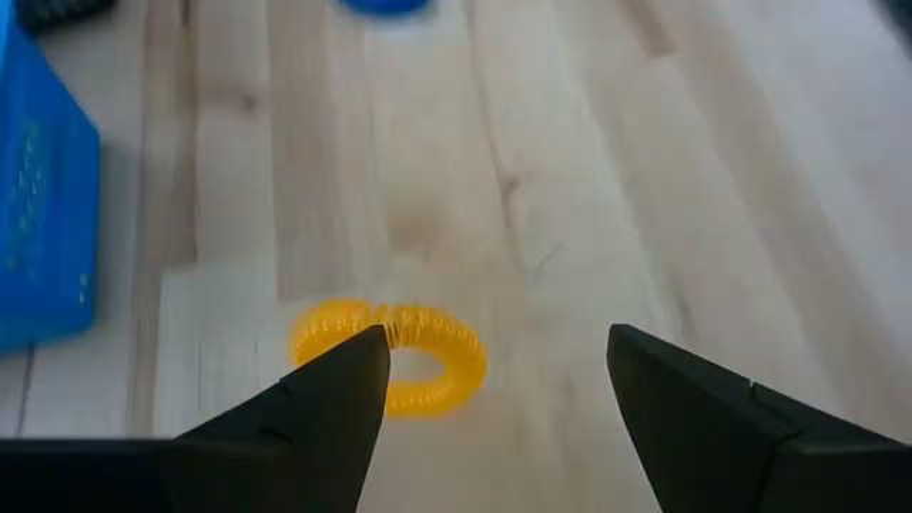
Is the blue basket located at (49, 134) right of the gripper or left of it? Left, I think.
